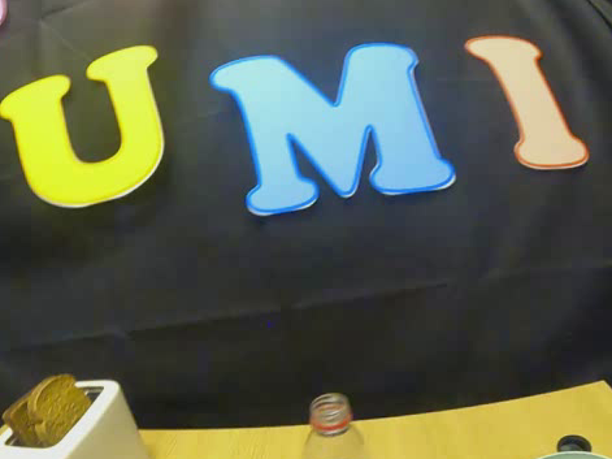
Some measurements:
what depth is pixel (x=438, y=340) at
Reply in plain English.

Pixel (x=438, y=340) has a depth from the camera of 72.5 cm.

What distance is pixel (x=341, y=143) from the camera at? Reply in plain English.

The image puts pixel (x=341, y=143) at a depth of 71.2 cm.

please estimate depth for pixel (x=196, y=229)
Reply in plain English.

The image puts pixel (x=196, y=229) at a depth of 71.2 cm.

